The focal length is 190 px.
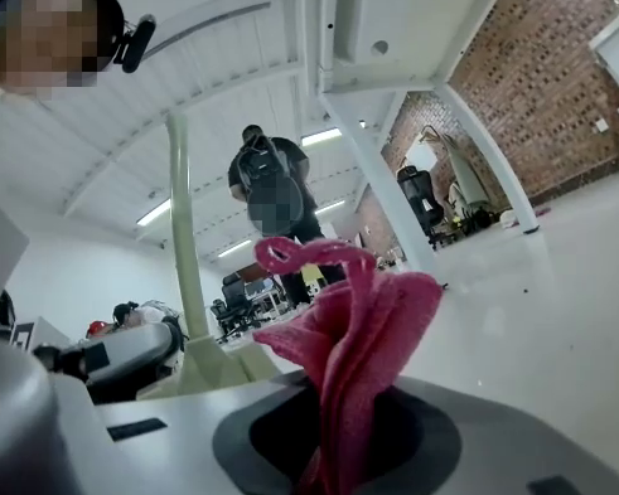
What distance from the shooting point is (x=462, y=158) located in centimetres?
169.9

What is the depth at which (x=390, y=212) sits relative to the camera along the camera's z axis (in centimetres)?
44.2

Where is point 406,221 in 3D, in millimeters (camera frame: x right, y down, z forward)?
(229, -68, 418)

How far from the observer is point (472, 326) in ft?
0.579

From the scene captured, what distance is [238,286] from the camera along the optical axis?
11.411 feet

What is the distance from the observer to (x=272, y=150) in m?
1.257

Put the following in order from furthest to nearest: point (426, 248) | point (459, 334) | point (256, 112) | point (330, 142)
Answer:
point (330, 142) > point (256, 112) > point (426, 248) > point (459, 334)

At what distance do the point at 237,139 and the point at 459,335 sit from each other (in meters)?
3.692

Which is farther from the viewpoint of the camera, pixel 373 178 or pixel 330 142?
pixel 330 142

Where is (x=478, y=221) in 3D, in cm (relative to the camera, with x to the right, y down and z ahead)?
(195.9, -38.1, 173.4)

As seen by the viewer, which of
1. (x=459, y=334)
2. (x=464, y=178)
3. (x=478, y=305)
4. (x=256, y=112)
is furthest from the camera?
(x=256, y=112)

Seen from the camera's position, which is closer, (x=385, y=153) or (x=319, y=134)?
(x=319, y=134)

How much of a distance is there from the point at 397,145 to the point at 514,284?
13.019 feet

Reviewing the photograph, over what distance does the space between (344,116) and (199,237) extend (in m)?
5.684

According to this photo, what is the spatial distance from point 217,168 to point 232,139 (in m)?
0.691

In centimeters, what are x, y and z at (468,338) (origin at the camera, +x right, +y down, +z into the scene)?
(18.5, 10.3, 16.0)

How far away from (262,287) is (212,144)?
4017 millimetres

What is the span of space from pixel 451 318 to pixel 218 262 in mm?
7128

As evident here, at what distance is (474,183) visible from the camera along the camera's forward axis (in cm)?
158.8

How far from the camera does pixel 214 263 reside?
6411 millimetres

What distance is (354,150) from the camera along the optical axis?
0.503m

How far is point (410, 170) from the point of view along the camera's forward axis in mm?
2157

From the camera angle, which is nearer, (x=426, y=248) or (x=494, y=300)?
(x=494, y=300)
